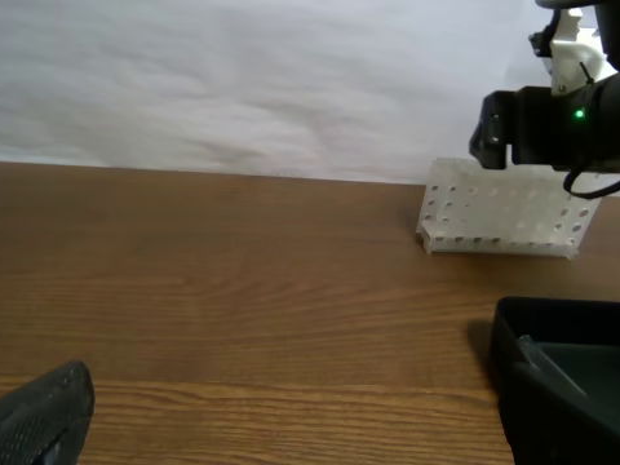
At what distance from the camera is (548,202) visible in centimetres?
46.1

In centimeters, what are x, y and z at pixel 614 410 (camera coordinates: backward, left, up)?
(-31.0, -22.2, -13.0)

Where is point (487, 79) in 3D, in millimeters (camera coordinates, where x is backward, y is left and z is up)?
(-575, -241, 208)

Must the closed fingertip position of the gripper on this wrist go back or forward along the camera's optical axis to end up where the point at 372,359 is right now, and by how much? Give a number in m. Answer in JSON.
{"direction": "forward", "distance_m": 0.236}

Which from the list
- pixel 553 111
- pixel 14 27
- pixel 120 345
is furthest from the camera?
pixel 14 27

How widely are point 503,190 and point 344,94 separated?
0.814ft

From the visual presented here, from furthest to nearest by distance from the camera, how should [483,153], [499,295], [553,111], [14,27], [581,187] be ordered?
1. [14,27]
2. [581,187]
3. [499,295]
4. [483,153]
5. [553,111]

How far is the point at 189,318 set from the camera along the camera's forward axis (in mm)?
355

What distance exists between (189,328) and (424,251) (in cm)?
27.6

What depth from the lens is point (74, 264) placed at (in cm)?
40.4

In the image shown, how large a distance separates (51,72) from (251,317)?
0.453 m

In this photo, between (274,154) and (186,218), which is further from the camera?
(274,154)

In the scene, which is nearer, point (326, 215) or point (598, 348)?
point (598, 348)

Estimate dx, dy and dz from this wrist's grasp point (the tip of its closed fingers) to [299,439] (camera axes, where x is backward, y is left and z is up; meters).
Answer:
(-0.171, 0.004, -0.097)

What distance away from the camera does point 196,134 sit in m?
0.599

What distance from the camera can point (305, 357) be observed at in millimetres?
329

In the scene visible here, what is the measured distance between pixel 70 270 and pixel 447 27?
526 mm

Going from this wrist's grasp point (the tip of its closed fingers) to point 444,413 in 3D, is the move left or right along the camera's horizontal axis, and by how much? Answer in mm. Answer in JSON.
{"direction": "right", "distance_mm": 98}

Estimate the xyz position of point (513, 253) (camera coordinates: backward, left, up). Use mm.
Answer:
(-495, -237, -25)

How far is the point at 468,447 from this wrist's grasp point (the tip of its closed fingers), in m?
0.232

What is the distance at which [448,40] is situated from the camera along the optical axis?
54.8 centimetres

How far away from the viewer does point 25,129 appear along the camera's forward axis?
1.922 feet

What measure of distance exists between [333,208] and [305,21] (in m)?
0.240

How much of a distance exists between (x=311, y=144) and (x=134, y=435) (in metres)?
0.452

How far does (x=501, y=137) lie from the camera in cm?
37.2

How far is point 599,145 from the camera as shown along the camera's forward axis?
1.017 ft

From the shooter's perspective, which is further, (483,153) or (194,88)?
(194,88)
